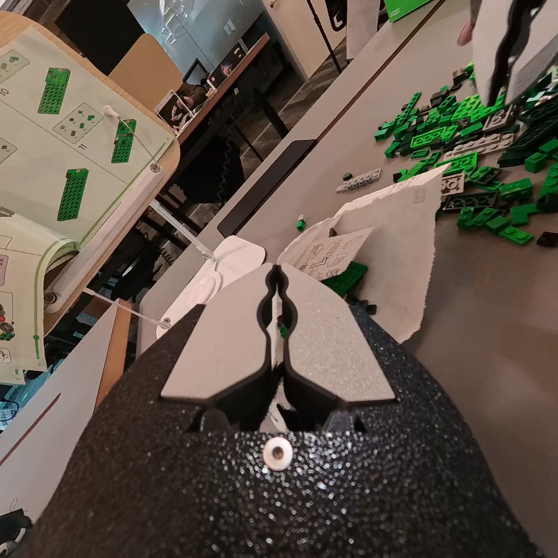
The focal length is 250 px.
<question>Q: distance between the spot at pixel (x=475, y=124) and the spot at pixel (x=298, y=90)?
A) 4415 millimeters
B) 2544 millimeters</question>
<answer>A</answer>
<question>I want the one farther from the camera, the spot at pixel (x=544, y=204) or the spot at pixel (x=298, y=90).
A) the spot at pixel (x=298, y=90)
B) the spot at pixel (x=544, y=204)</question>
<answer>A</answer>
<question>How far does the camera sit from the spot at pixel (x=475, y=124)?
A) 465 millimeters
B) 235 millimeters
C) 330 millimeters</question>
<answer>B</answer>
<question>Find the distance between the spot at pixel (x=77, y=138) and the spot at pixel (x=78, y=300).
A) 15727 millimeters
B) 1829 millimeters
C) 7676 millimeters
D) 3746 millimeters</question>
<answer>B</answer>
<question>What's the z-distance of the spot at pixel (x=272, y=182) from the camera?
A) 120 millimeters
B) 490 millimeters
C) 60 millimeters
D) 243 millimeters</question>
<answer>B</answer>
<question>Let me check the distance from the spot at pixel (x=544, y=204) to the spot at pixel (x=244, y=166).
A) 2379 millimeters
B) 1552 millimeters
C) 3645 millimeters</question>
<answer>C</answer>
